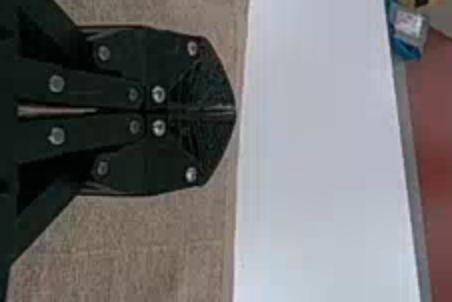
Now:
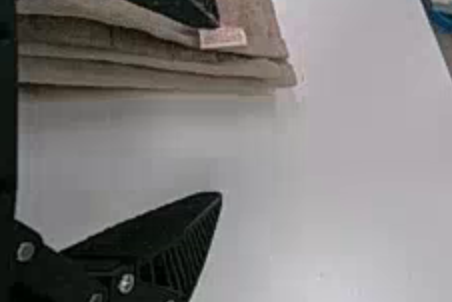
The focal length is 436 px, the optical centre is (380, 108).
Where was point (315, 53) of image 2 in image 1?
[290, 156]
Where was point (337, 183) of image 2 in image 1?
[284, 298]
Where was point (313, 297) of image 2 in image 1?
out of view
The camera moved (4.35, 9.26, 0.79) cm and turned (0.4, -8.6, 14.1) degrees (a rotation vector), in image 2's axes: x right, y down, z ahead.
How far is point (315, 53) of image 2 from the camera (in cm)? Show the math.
In image 1: (290, 156)
Lens distortion: small
Without the rotation = (290, 156) rotated by (-0.4, 8.6, -14.1) degrees = (370, 170)
Disparity in y = 170 - 53 = 117 px
Pixels from centre = 170 - 108 = 62 px
Depth = (focal length * move down - pixels from centre * move ahead) / disparity = (436 * 9.26 - 62 * 0.79) / 117 = (4037.36 - 48.98) / 117 = 3988.38 / 117 = 34.1 cm
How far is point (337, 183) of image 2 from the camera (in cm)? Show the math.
In image 1: (284, 298)
Lens distortion: small
Without the rotation = (284, 298) rotated by (-0.4, 8.6, -14.1) degrees = (399, 309)
Disparity in y = 309 - 183 = 126 px
Pixels from centre = 309 - 108 = 201 px
Depth = (focal length * move down - pixels from centre * move ahead) / disparity = (436 * 9.26 - 201 * 0.79) / 126 = (4037.36 - 158.79) / 126 = 3878.57 / 126 = 30.8 cm
